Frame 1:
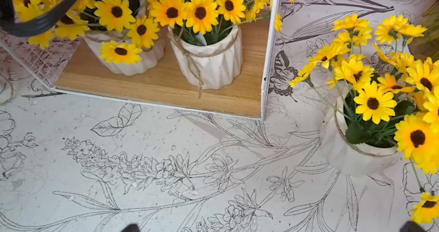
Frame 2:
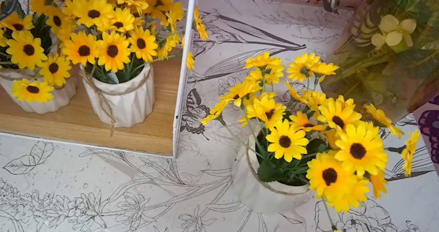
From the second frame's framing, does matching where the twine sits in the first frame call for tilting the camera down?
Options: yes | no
yes
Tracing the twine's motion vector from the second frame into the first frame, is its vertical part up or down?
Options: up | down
up
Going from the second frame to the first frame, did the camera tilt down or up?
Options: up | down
down
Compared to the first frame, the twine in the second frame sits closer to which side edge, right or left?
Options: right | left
left
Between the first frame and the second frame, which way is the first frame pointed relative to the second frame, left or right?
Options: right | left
left
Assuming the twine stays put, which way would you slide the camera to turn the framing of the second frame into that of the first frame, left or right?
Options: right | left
left
